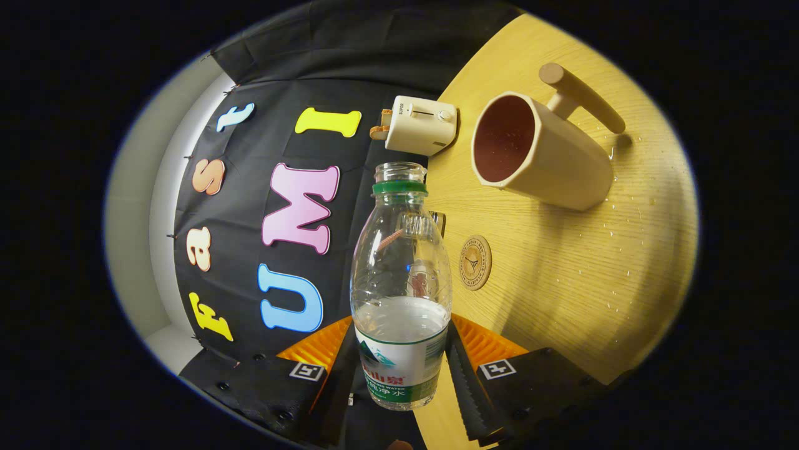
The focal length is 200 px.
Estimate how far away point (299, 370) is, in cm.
6.0
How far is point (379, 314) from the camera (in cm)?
9.9
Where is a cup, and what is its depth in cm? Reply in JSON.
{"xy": [539, 160], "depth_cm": 8.8}
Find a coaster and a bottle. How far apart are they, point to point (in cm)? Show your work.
Coaster: at (475, 252), depth ≈ 30.0 cm
Bottle: at (401, 283), depth ≈ 10.0 cm
Offset across the image ≈ 11.0 cm
Depth offset = 30.0 - 10.0 = 20.0 cm
Straight-line distance = sqrt(offset across the image^2 + depth offset^2) = sqrt(11.0^2 + 20.0^2) = 22.8 cm
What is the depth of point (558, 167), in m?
0.09
